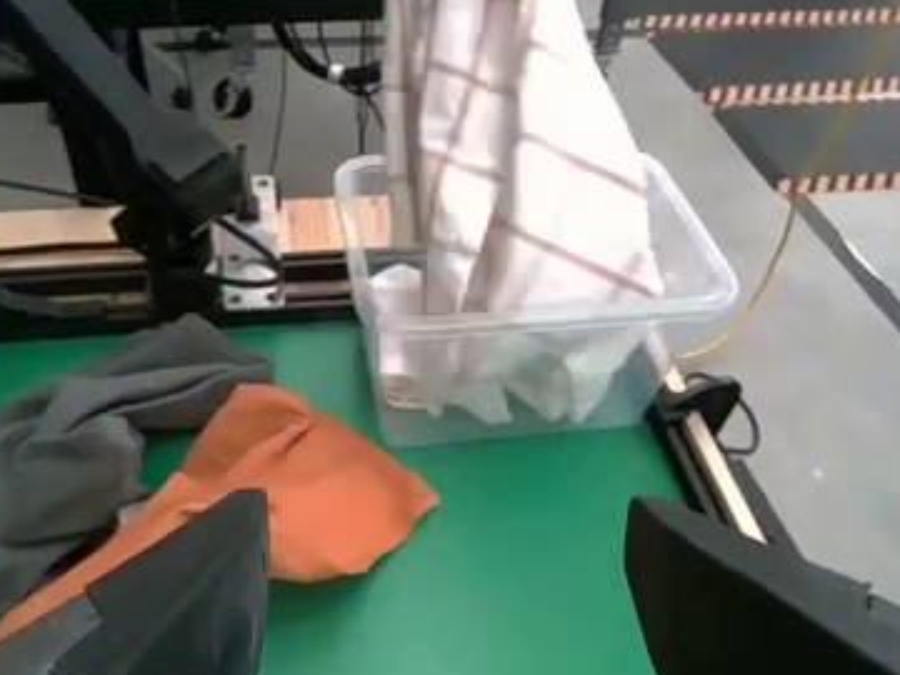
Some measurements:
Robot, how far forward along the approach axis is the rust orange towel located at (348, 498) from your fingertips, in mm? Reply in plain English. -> The fingertips would draw even with the rust orange towel located at (348, 498) after a forward move of 395 millimeters.
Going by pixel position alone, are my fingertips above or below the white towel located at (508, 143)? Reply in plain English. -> The fingertips appear below the white towel located at (508, 143) in the camera image.
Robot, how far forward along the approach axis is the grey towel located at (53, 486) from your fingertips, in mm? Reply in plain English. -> The fingertips would draw even with the grey towel located at (53, 486) after a forward move of 326 millimeters.
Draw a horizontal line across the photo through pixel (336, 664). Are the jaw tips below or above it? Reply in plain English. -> The jaw tips appear above pixel (336, 664) in the photo.
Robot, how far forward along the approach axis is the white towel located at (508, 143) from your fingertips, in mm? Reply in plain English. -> The fingertips would draw even with the white towel located at (508, 143) after a forward move of 416 millimeters.
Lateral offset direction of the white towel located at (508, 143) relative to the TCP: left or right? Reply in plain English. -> Horizontally, the white towel located at (508, 143) is offset from the gripper to the right.
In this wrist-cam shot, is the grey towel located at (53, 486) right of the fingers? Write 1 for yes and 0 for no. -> 0
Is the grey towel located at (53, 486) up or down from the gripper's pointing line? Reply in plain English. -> For pointing at the grey towel located at (53, 486), the required vertical shift in gripper coordinates is down.
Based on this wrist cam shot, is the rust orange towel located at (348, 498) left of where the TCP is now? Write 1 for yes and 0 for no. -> 1
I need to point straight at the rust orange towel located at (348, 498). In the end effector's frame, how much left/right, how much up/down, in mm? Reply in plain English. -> The in-plane displacement from the gripper axis to the rust orange towel located at (348, 498) amounts to 31 millimeters left and 210 millimeters down.
